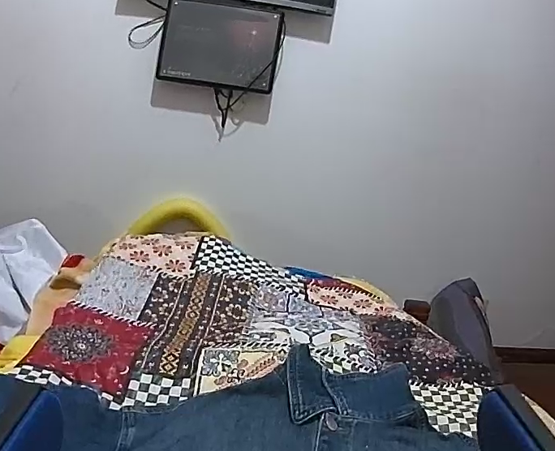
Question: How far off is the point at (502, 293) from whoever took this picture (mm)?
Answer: About 2077mm from the camera.

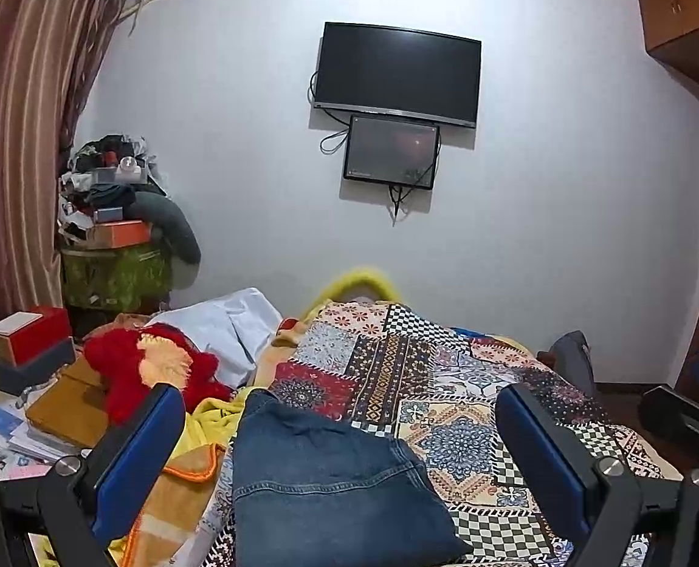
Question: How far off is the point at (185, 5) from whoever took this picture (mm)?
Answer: About 1521mm from the camera.

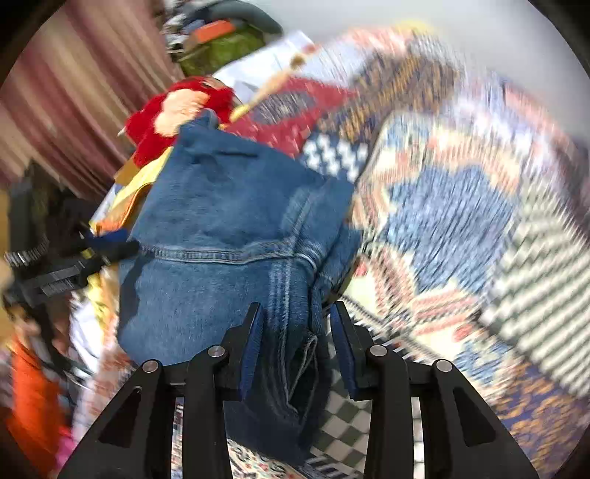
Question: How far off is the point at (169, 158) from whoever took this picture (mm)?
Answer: About 241mm from the camera.

